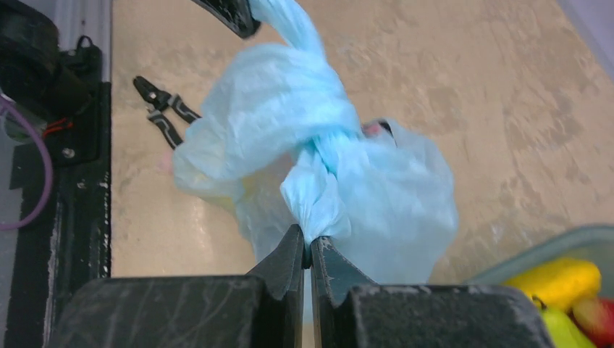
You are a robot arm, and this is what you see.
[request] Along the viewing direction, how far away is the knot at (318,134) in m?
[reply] approx. 0.170 m
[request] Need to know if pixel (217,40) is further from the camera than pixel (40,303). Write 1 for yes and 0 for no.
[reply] 1
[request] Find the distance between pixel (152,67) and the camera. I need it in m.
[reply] approx. 0.479 m
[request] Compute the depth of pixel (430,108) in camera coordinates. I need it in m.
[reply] approx. 0.432 m
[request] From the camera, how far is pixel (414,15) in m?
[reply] approx. 0.491 m
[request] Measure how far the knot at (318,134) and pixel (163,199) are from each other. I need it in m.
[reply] approx. 0.310 m
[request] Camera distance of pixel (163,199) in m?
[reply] approx. 0.404 m
